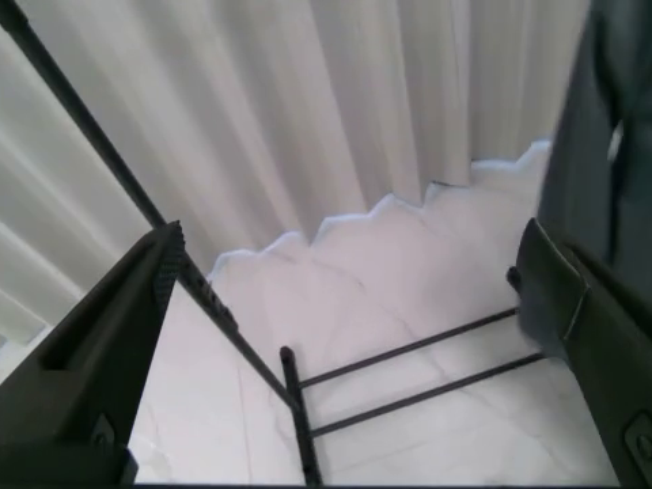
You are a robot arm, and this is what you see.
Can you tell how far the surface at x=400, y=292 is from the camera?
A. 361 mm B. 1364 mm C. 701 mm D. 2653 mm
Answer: B
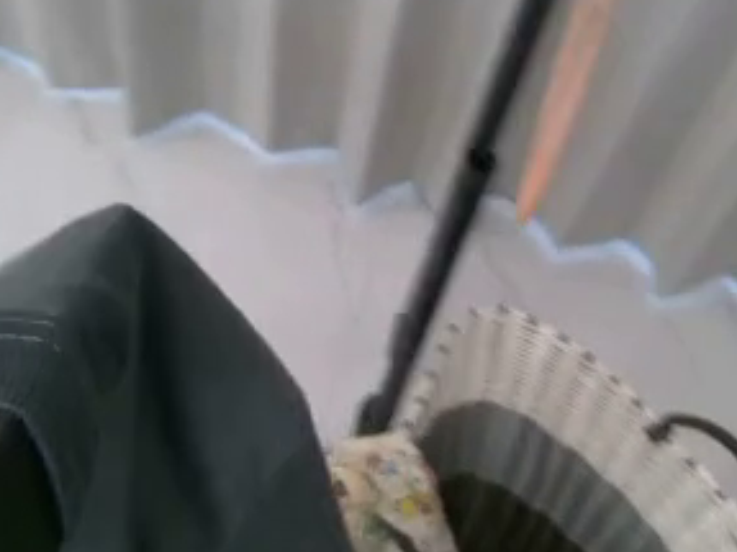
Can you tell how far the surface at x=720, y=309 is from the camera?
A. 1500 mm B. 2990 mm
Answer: A
